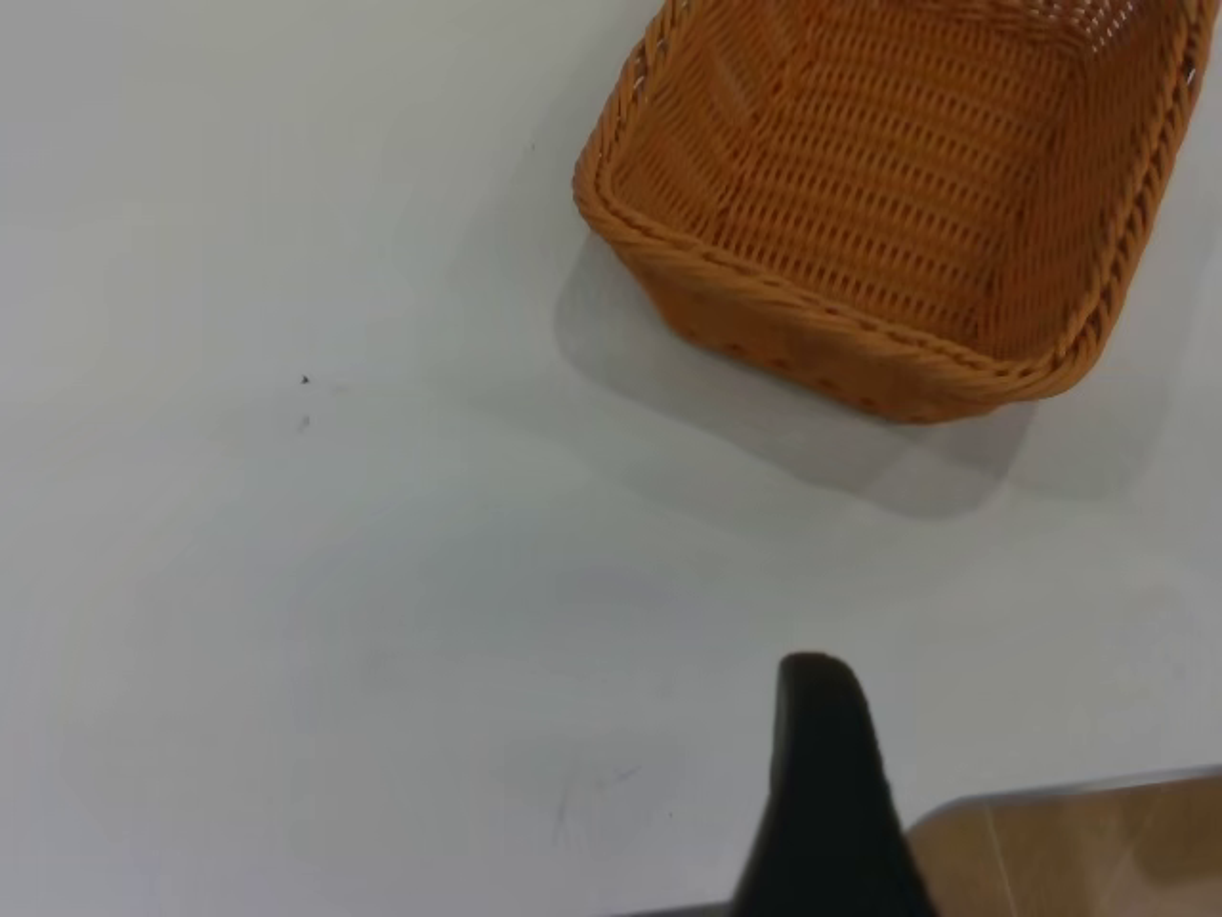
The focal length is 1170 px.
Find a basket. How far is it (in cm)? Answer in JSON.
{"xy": [900, 190], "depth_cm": 52.9}
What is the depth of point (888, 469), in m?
0.482
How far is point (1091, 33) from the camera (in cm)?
52.6
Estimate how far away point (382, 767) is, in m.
0.425
